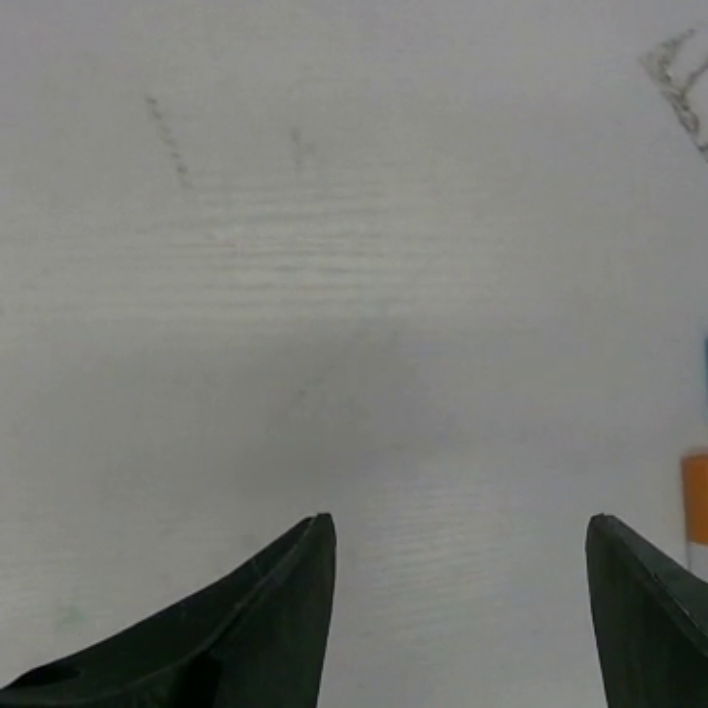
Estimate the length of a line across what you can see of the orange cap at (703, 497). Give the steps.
Real span ≈ 3.1 cm
Edges: (701, 454), (707, 542)
Span in the image = sqrt((707 - 701)^2 + (542 - 454)^2) = 88 px
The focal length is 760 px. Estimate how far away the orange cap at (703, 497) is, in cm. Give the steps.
Depth = focal length * real span / span in the image = 760 * 3.1 / 88 = 26.8 cm
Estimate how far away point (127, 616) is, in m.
0.24
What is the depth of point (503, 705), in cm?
26.5
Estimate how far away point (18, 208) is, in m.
0.22
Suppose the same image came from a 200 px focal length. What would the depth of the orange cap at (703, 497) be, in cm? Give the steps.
Depth = focal length * real span / span in the image = 200 * 3.1 / 88 = 7.0 cm
